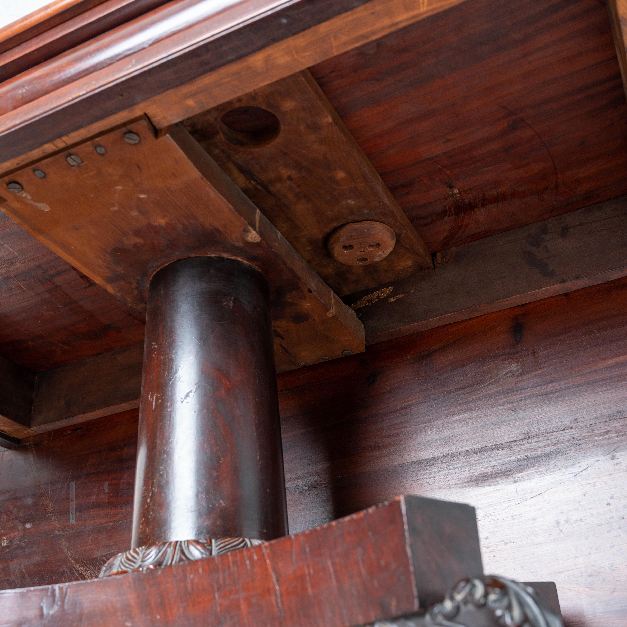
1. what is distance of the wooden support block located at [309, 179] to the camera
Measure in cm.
96.6 centimeters
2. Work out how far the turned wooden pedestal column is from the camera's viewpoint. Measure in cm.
87.0 centimeters
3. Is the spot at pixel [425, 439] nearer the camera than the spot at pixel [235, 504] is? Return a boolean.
false
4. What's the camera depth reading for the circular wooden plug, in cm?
103.8 centimeters
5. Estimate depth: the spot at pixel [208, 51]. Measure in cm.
77.2 centimeters
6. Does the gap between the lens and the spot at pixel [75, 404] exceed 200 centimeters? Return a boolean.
false
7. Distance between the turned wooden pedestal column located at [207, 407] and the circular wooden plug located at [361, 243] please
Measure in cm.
26.8 centimeters
